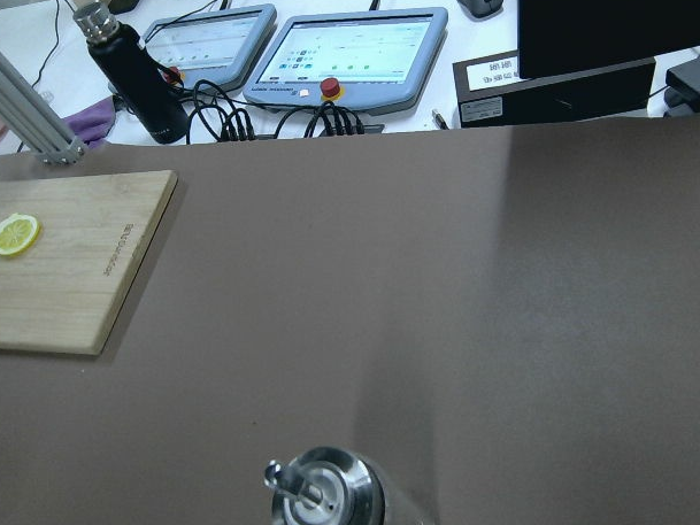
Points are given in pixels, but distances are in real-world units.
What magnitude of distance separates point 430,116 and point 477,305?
1.235 ft

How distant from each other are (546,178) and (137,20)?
105.7cm

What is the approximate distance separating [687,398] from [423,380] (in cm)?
18.9

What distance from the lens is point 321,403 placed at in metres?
0.451

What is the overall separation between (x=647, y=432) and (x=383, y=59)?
0.631 m

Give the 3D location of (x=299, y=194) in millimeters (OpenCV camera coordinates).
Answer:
(-57, -76, 595)

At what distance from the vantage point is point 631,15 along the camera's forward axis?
0.497m

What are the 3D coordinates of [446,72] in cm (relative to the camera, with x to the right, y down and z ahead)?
(14.4, -28.4, 79.1)

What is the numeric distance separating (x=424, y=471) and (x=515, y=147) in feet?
1.086

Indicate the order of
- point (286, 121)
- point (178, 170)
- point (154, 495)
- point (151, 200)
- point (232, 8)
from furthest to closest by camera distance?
point (232, 8)
point (286, 121)
point (178, 170)
point (151, 200)
point (154, 495)

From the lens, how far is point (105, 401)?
514 millimetres

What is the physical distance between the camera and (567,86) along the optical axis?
2.073ft

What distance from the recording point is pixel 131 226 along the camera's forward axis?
0.618m

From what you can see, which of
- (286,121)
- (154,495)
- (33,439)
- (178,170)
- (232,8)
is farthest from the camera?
(232,8)

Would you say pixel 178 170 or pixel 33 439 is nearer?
pixel 33 439

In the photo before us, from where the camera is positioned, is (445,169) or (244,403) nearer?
(244,403)

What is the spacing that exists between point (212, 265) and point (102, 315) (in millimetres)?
122

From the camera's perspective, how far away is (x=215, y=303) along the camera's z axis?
54.3 centimetres

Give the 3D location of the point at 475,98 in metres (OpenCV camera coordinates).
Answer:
(0.155, -0.203, 0.653)

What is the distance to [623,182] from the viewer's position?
486 millimetres

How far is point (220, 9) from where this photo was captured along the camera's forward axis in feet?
3.591

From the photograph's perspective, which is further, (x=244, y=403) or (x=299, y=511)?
(x=244, y=403)

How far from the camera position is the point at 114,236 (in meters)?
0.618
